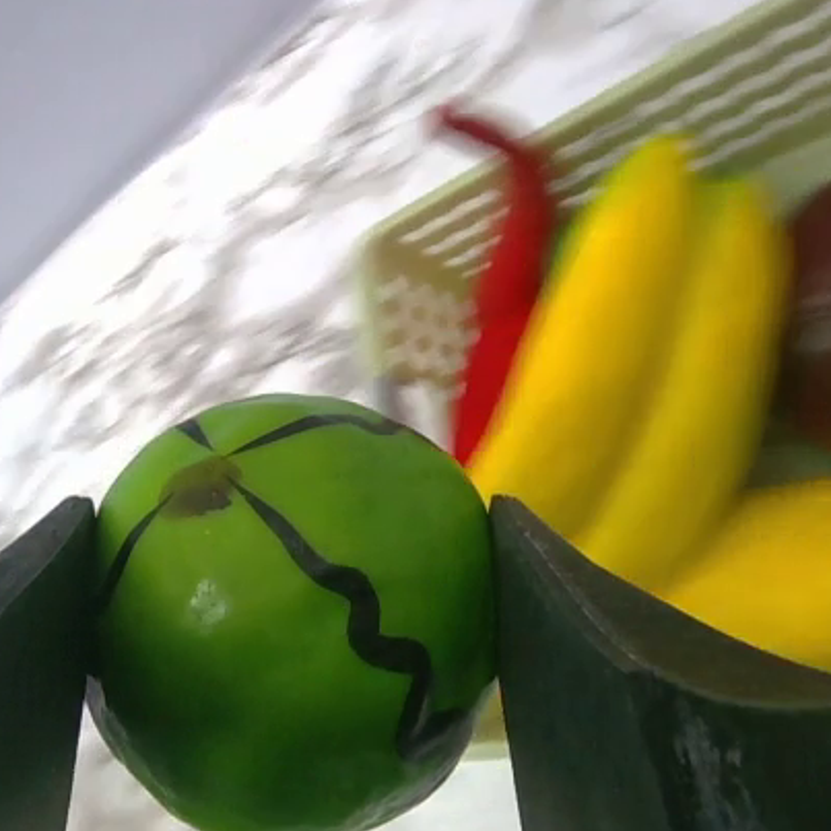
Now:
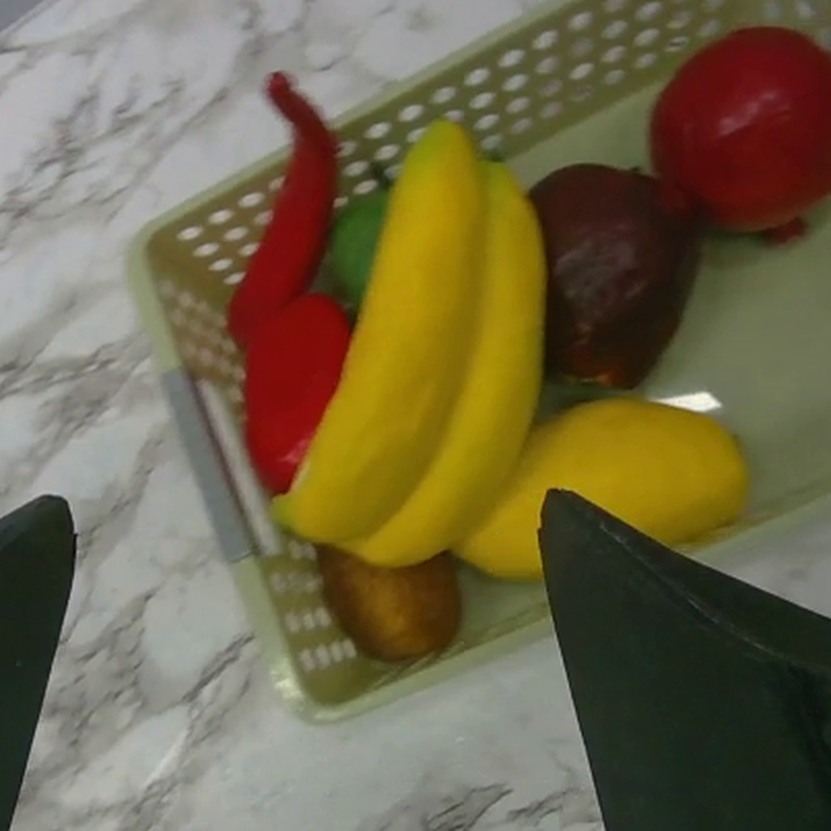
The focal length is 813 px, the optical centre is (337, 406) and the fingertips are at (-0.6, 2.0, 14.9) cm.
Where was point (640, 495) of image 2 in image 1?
out of view
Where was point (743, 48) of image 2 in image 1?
out of view
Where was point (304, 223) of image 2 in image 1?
[518, 235]
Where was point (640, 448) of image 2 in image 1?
out of view
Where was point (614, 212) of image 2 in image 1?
out of view
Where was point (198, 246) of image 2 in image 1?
[426, 247]
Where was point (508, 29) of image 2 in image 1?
[777, 0]
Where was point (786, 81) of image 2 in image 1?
out of view
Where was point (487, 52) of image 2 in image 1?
[752, 29]
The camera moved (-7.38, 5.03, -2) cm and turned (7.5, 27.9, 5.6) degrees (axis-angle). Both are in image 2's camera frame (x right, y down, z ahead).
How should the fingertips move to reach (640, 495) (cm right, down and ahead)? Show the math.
Same point in image 1: out of view, so can't triangulate
Depth by eye: about 28.5 cm
Right of the camera = (x - centre x) * depth / focal length = (640 - 337) * 28.5 / 813 = 10.6 cm
Down from the camera = (y - centre y) * depth / focal length = (495 - 406) * 28.5 / 813 = 3.1 cm
Offset = (right, down, depth) - fingertips = (10.6, 3.1, 28.5) - (-0.6, 2.0, 14.9) = (11.2, 1.1, 13.6) cm
Is that point where the fingertips would close? no
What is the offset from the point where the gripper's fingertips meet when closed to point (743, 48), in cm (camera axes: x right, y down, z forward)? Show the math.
Same point in image 1: out of view, so can't triangulate
Depth by eye: about 29.1 cm
Right of the camera: about 14.7 cm
Down from the camera: about -13.0 cm
Offset = (right, down, depth) - fingertips = (14.7, -13.0, 29.1) - (-0.6, 2.0, 14.9) = (15.3, -15.0, 14.2) cm
Is that point where the fingertips would close? no
